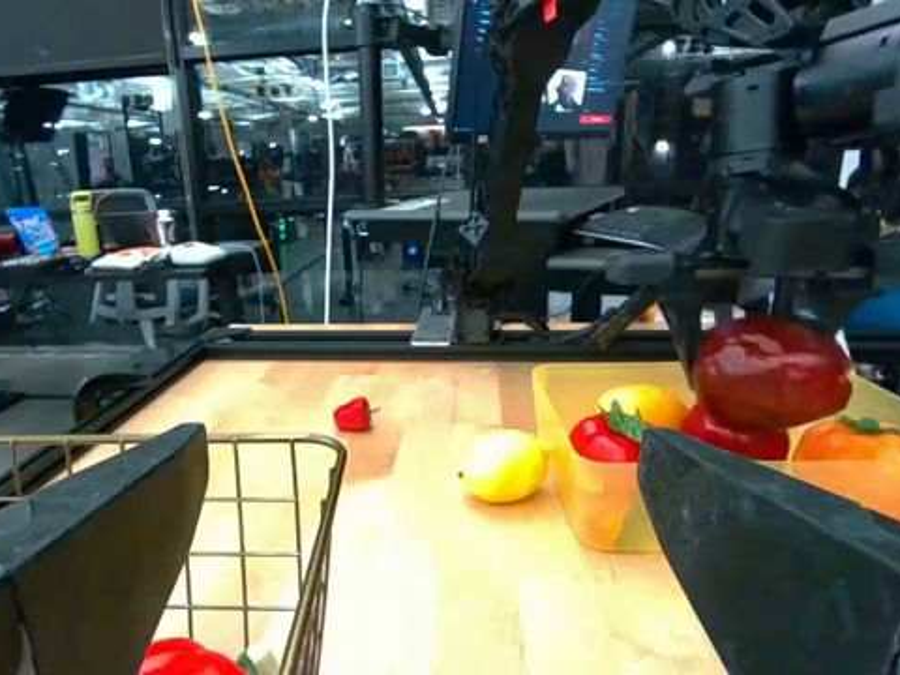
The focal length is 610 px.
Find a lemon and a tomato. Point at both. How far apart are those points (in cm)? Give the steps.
Lemon: at (505, 469), depth ≈ 44.2 cm
Tomato: at (771, 366), depth ≈ 36.2 cm
Offset across the image ≈ 16.3 cm
Depth offset = 44.2 - 36.2 = 8.0 cm
Distance = √(offset across the image² + depth offset²) = √(16.3² + 8.0²) = 18.2 cm
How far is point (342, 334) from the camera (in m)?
0.852
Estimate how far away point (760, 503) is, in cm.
7.9
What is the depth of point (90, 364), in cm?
314.8
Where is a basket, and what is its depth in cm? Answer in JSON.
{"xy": [246, 602], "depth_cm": 33.9}
